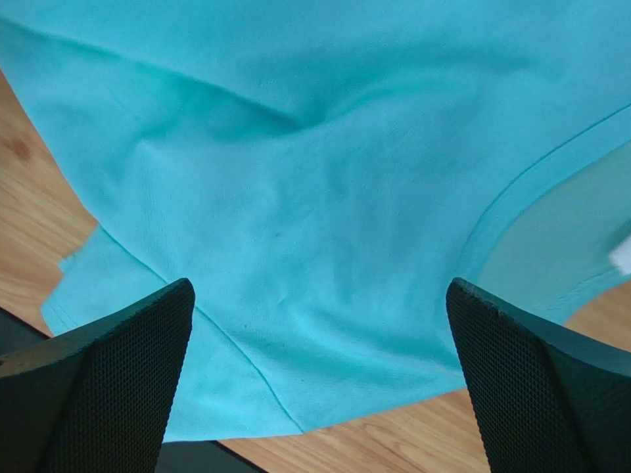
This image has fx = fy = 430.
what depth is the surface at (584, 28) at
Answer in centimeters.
19.0
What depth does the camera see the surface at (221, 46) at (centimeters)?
22.5
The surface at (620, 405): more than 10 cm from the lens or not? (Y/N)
N
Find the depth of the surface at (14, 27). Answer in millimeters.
245
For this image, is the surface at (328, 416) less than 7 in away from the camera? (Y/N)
N
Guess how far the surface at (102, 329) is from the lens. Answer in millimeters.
99
